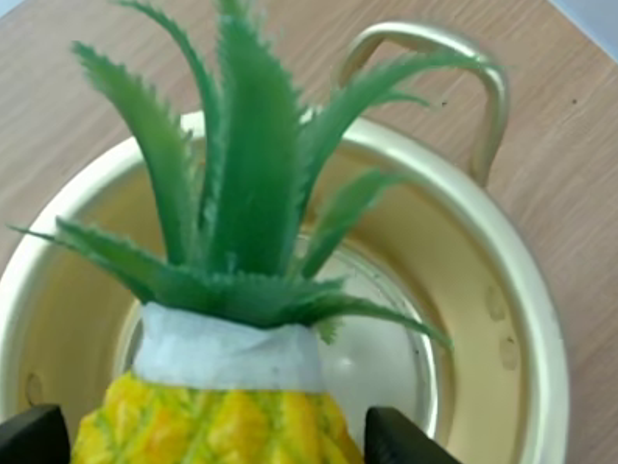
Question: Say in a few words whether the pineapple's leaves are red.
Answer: No, they aren't red.

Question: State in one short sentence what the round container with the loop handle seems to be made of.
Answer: It seems to be made of gold-coloured metal.

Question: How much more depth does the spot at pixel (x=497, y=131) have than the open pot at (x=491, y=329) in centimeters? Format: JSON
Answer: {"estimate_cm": 8.1}

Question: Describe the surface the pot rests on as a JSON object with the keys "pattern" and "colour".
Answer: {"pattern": "wood grain", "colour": "light brown"}

